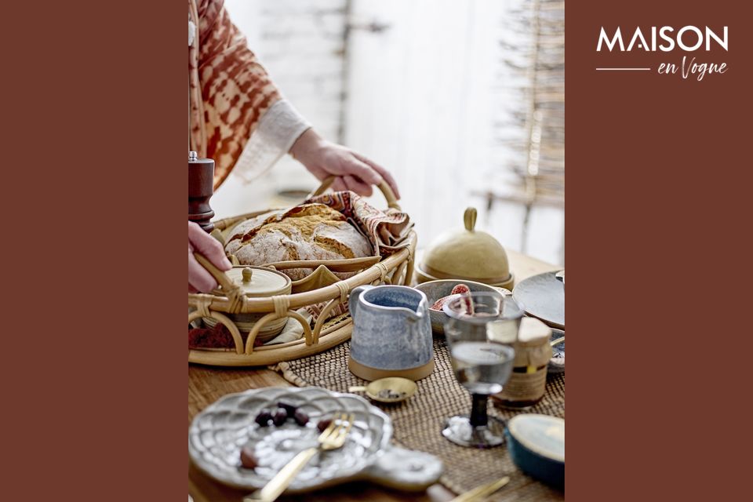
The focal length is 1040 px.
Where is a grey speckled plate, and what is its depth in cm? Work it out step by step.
Position in the image: (294, 438)
Opposite edges: (188, 429), (440, 462)
Size in the image = sqrt((440 - 188)**2 + (462 - 429)**2) = 254 px
True size ~ 26.6 cm
Distance from the camera = focal length * true size / size in the image = 1040 * 26.6 / 254 = 108.9 cm
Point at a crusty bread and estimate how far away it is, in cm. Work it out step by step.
Position in the image: (297, 238)
Opposite edges: (228, 240), (365, 237)
Size in the image = sqrt((365 - 228)**2 + (240 - 237)**2) = 137 px
True size ~ 19.1 cm
Distance from the camera = focal length * true size / size in the image = 1040 * 19.1 / 137 = 145.0 cm
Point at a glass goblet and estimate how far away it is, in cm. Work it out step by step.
Position in the image: (481, 361)
Opposite edges: (476, 447), (485, 292)
Size in the image = sqrt((485 - 476)**2 + (447 - 292)**2) = 155 px
True size ~ 16.5 cm
Distance from the camera = focal length * true size / size in the image = 1040 * 16.5 / 155 = 110.7 cm
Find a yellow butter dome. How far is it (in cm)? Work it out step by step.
Position in the image: (466, 256)
Opposite edges: (423, 254), (507, 260)
Size in the image = sqrt((507 - 423)**2 + (260 - 254)**2) = 84 px
True size ~ 12.4 cm
Distance from the camera = focal length * true size / size in the image = 1040 * 12.4 / 84 = 153.5 cm
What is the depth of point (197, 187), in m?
1.384
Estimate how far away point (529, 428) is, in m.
1.105
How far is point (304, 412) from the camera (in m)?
1.138
